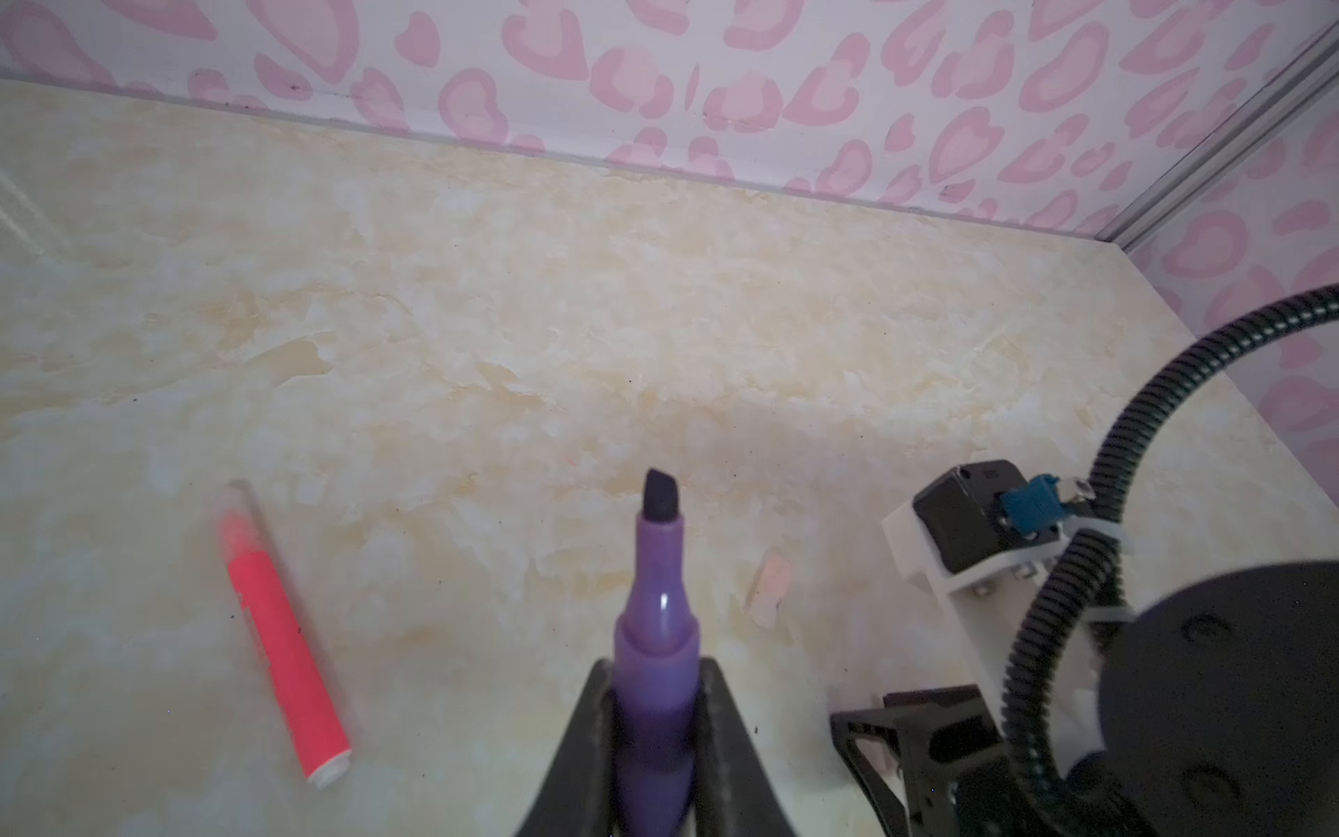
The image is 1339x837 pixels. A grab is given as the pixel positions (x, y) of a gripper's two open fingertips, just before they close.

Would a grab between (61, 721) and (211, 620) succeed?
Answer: No

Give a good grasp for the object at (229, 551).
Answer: [[229, 662], [326, 603]]

